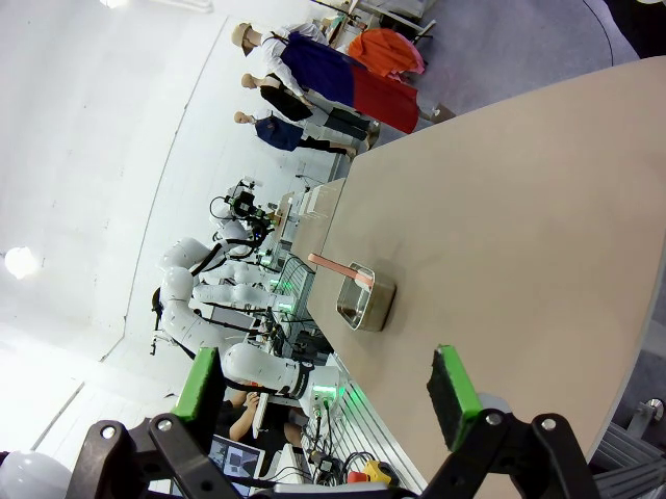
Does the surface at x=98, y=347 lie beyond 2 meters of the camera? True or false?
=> True.
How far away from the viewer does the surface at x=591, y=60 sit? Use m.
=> Roughly 1.348 meters.
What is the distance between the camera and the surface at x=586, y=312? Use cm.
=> Roughly 32.5 centimeters.
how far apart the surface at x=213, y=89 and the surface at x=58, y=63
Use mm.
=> Roughly 2368 millimeters.
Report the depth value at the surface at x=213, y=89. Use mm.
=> Roughly 4353 millimeters.
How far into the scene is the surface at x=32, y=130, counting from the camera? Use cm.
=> Roughly 370.4 centimeters.
